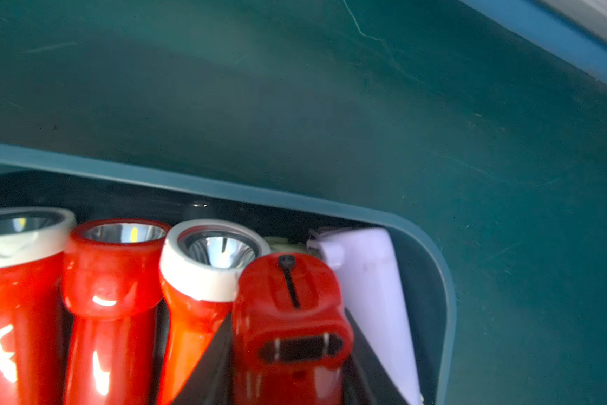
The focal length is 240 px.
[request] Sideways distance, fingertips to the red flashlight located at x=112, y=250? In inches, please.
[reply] left 2.9in
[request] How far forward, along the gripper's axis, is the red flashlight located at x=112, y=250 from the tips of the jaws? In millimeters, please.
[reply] approx. 19mm
